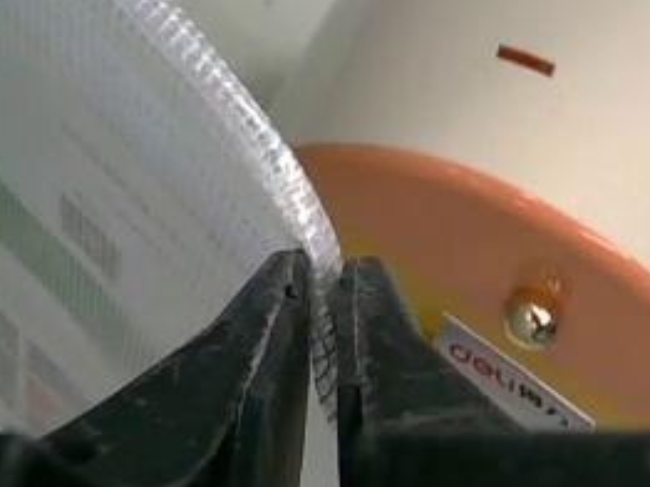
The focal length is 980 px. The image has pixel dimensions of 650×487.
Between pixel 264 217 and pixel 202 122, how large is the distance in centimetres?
1.9

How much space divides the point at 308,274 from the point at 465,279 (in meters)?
0.24

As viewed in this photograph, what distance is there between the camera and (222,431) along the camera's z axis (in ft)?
0.27

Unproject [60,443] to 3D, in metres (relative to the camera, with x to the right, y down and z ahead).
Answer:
(-0.021, 0.016, 0.080)

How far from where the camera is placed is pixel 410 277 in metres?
0.39

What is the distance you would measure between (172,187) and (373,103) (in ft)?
0.65

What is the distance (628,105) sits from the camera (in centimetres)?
36.1

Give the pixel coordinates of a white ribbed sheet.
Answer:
(33,132)

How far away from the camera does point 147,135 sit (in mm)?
170

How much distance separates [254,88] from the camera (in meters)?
0.59

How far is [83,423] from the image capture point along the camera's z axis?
0.09 m

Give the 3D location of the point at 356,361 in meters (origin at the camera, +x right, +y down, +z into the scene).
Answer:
(0.003, 0.012, 0.100)

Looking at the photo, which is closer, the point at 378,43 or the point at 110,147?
the point at 110,147

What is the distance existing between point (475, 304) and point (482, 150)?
77 millimetres

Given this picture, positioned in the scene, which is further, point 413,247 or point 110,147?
point 413,247

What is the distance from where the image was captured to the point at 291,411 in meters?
0.12

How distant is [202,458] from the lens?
2.90 inches
